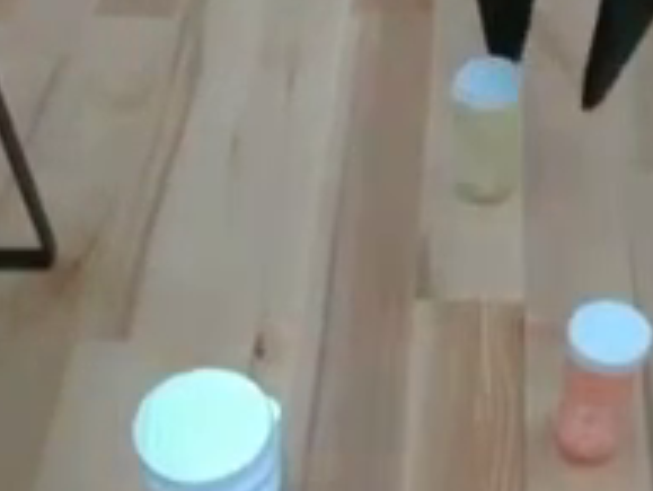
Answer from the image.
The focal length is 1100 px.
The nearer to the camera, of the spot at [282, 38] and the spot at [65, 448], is the spot at [65, 448].
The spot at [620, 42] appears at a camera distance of four hundred five millimetres.
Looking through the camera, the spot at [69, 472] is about three hundred eighty-nine millimetres away.
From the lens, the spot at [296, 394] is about four hundred nine millimetres away.
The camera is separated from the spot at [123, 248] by four hundred sixty-eight millimetres.
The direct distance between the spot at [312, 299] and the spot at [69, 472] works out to one hundred seventeen millimetres.
